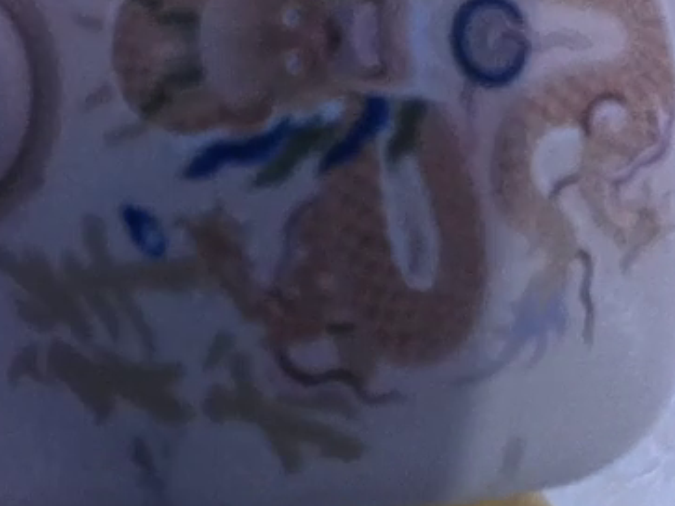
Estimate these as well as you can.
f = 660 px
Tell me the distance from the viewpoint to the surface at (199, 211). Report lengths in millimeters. Approximately 45 mm.
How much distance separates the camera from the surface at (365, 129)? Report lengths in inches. Around 1.8 in.
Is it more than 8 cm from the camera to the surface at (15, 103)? no
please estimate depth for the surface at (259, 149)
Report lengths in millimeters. Approximately 45 mm.
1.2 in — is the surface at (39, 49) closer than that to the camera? no
